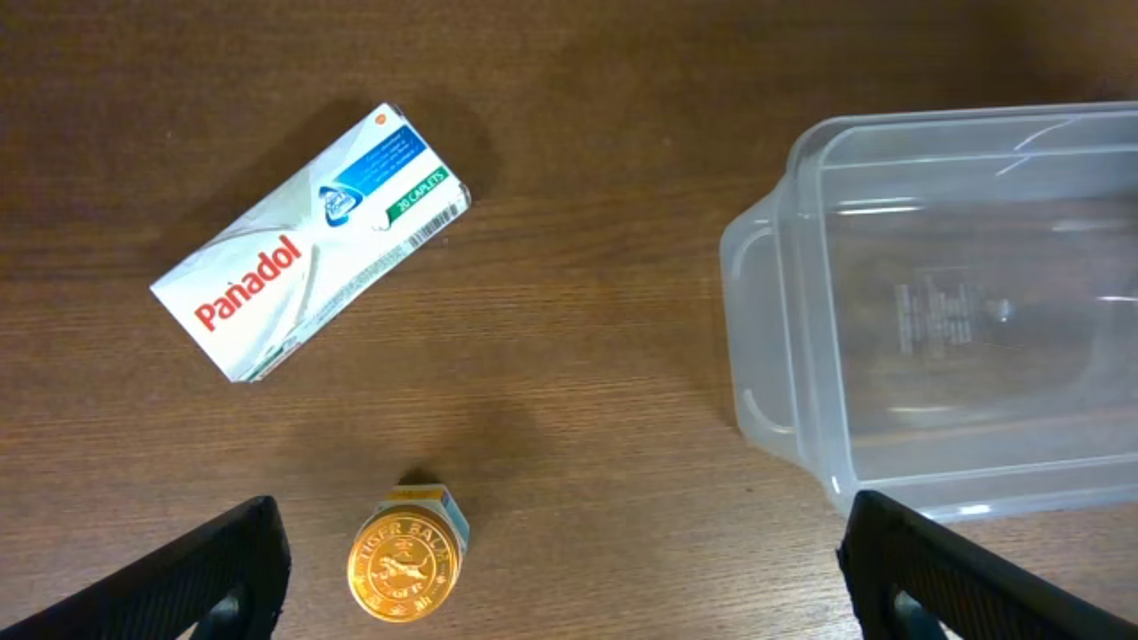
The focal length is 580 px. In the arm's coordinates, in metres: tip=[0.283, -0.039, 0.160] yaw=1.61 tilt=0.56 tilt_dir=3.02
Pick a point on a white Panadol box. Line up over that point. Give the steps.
White Panadol box: at (267, 283)
Spot straight below the gripper: (529, 430)
Offset right in the picture ≈ -0.106 m
Offset up in the picture ≈ 0.060 m
Picture right, in the arm's axes = (cos(yaw), sin(yaw)) = (cos(1.61), sin(1.61)) = (-0.039, 0.999)
Picture up, in the arm's axes = (-sin(yaw), cos(yaw)) = (-0.999, -0.039)
Move = offset right × picture right + offset up × picture up = -0.106 × (-0.039, 0.999) + 0.060 × (-0.999, -0.039) = (-0.056, -0.108) m
Target = tip + move = (0.283, -0.039) + (-0.056, -0.108) = (0.227, -0.147) m
Length of the move = √((-0.056)² + (-0.108)²) = 0.122 m
Already lined up (within 0.02 m)? 0.122 ≥ 0.02, so no
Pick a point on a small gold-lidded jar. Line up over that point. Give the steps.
Small gold-lidded jar: at (409, 550)
Spot straight below the gripper: (529, 430)
Offset right in the picture ≈ -0.043 m
Offset up in the picture ≈ -0.037 m
Picture right, in the arm's axes = (cos(yaw), sin(yaw)) = (cos(1.61), sin(1.61)) = (-0.039, 0.999)
Picture up, in the arm's axes = (-sin(yaw), cos(yaw)) = (-0.999, -0.039)
Move = offset right × picture right + offset up × picture up = -0.043 × (-0.039, 0.999) + (-0.037) × (-0.999, -0.039) = (0.039, -0.042) m
Target = tip + move = (0.283, -0.039) + (0.039, -0.042) = (0.322, -0.081) m
Length of the move = √(0.039² + (-0.042)²) = 0.057 m
Already lined up (within 0.02 m)? 0.057 ≥ 0.02, so no
